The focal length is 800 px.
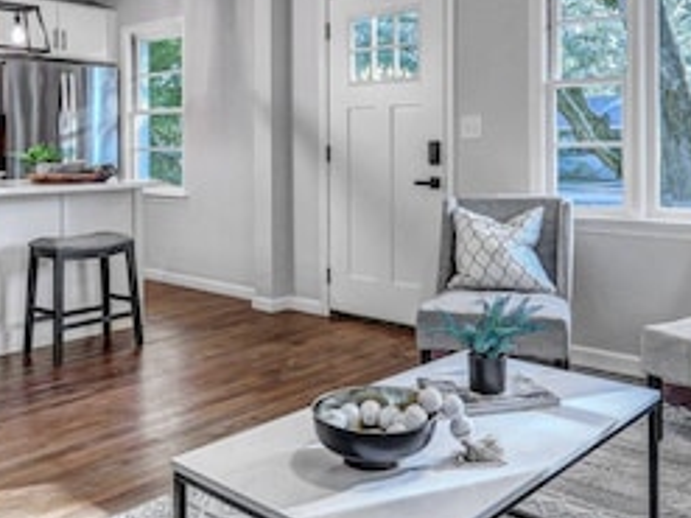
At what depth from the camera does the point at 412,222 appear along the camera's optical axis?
472 cm

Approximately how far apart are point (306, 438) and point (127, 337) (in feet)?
9.96

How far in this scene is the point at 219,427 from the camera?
331cm

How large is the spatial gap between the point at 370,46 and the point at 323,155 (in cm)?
79

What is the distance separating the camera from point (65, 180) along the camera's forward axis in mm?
4515

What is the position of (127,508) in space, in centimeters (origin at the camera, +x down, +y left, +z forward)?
(75, 67, 263)

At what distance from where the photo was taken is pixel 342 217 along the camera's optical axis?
510 centimetres

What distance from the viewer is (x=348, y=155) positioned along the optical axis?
500 centimetres

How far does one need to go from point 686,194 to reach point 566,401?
77.2 inches

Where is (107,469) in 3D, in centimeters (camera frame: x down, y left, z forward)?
(71, 82, 293)

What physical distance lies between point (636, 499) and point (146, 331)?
3.07 metres

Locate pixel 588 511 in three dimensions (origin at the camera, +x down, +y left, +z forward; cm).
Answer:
(75, -75, 254)

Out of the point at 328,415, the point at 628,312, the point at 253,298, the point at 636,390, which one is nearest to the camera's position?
the point at 328,415

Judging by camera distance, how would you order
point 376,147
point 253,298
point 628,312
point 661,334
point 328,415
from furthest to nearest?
point 253,298 > point 376,147 > point 628,312 > point 661,334 > point 328,415

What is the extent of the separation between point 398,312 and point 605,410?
2.82 m

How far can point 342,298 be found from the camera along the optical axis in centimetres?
520

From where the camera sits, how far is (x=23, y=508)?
8.65 feet

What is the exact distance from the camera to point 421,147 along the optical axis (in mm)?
4594

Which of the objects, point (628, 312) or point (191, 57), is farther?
point (191, 57)

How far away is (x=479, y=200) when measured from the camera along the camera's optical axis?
12.6 ft

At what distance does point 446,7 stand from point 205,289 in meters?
2.90

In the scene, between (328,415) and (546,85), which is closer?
(328,415)
